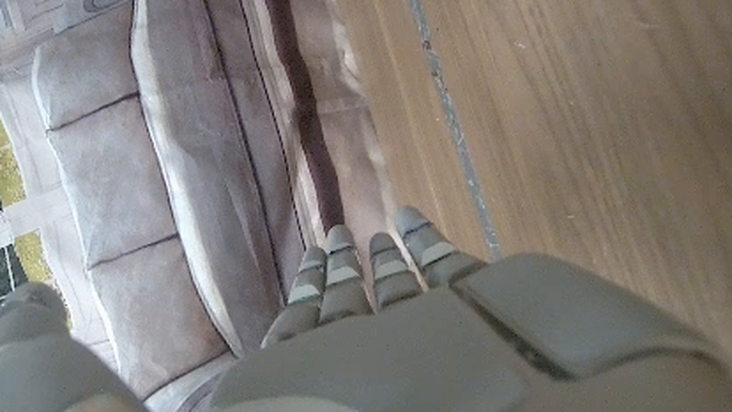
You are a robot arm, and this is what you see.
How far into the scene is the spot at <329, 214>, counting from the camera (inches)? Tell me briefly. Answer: The spot at <329, 214> sits 22.2 in from the camera.
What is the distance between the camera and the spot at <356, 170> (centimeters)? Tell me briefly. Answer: From the viewpoint of this photo, the spot at <356, 170> is 57.3 cm away.
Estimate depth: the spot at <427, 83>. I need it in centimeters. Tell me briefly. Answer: Seen from the camera, the spot at <427, 83> lies at a depth of 35.2 cm.
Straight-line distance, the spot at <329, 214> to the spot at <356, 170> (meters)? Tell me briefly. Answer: The real-world distance between the spot at <329, 214> and the spot at <356, 170> is approximately 0.070 m.
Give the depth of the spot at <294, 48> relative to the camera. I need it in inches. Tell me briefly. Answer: The camera is separated from the spot at <294, 48> by 22.5 in.
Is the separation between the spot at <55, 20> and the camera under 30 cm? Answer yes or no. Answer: No.
